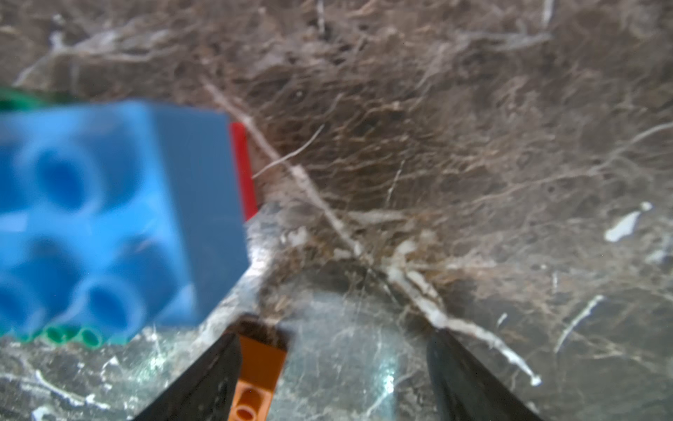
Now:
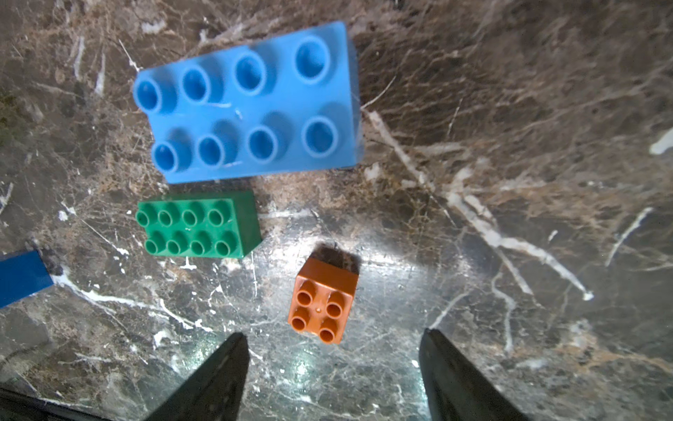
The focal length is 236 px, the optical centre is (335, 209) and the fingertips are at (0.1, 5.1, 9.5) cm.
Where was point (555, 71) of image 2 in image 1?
[510, 139]
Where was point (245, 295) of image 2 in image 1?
[148, 369]
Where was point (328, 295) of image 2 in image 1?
[240, 393]
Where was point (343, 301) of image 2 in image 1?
[259, 399]
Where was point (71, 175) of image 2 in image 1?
out of view
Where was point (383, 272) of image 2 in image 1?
[316, 349]
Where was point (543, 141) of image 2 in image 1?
[495, 218]
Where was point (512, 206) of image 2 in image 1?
[459, 286]
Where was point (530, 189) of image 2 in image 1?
[479, 269]
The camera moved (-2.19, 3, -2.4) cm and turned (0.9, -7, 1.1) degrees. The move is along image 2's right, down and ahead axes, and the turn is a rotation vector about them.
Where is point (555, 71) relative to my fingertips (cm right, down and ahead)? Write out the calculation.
Match in image 1: (510, 139)
Lens distortion: small, but non-square pixels can throw off triangulation
Depth by eye ≈ 9.4 cm
Right of the camera ≈ 8.7 cm
Down from the camera ≈ -5.1 cm
Offset = (right, down, depth) − fingertips = (8.7, -5.1, 9.4) − (0.1, 5.1, 9.5) = (8.6, -10.2, -0.1) cm
Would the fingertips close on that exact spot? no
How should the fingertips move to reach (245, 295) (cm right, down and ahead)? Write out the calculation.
Match in image 1: (148, 369)
Lens distortion: small
Without the rotation = (148, 369) rotated by (-0.9, 7, -1.1) degrees = (192, 364)
Shift in y = 364 − 295 = 69 px
Pixels from centre = 364 − 209 = 155 px
Depth = (focal length × move down − pixels from centre × move ahead) / shift = (236 × 3 − 155 × (-2.4)) / 69 = (708 − (-372)) / 69 = 1080 / 69 = 15.7 cm
Right of the camera ≈ -6.0 cm
Down from the camera ≈ 5.3 cm
Offset = (right, down, depth) − fingertips = (-6.0, 5.3, 15.7) − (0.1, 5.1, 9.5) = (-6.1, 0.2, 6.2) cm
Would the fingertips close on that exact spot? no
